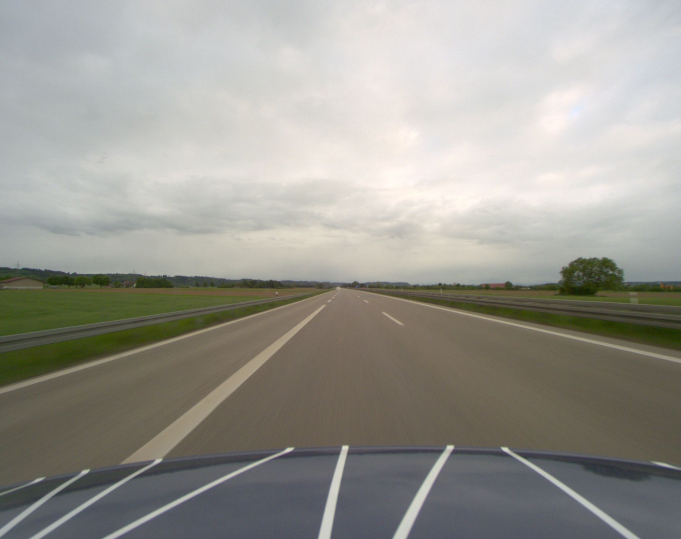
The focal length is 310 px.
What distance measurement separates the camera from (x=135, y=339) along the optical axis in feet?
31.6

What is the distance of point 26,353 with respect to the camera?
20.5ft

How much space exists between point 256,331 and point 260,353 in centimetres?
412

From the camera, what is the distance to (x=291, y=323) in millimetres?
14381

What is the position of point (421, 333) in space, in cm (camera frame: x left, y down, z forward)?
(-270, 216, 1021)

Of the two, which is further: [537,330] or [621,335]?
[537,330]

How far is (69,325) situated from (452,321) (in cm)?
2017

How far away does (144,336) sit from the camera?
1041 cm

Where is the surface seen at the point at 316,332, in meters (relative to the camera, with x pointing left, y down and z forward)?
(0.88, 2.33, 11.22)

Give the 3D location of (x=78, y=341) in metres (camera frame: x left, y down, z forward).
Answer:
(6.23, 1.73, 7.42)

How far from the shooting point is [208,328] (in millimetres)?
13606

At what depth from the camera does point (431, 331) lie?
34.7 ft

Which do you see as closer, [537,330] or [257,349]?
[257,349]

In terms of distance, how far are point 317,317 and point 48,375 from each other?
11.8 m

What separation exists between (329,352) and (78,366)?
18.8ft

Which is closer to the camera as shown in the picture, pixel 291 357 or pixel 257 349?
pixel 291 357

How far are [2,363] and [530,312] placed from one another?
1596cm

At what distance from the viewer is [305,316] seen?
17477 millimetres

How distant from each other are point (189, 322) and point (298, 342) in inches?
257

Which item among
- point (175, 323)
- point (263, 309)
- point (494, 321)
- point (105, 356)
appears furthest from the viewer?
point (263, 309)

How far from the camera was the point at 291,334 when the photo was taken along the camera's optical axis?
35.8 ft

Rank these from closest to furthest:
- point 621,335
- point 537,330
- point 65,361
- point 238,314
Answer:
point 65,361
point 621,335
point 537,330
point 238,314

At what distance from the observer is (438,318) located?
14.7m
